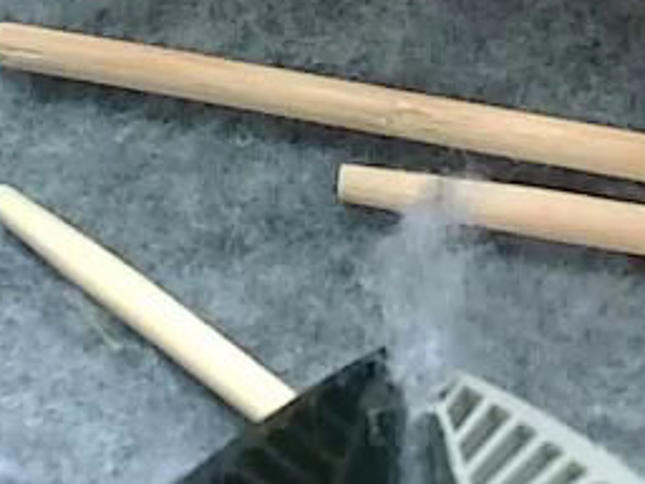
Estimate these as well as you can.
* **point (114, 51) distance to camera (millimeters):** 146
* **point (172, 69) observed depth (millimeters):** 144
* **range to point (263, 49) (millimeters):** 146
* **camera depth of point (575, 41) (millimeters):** 137
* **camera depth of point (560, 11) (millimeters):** 138
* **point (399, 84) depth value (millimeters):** 142
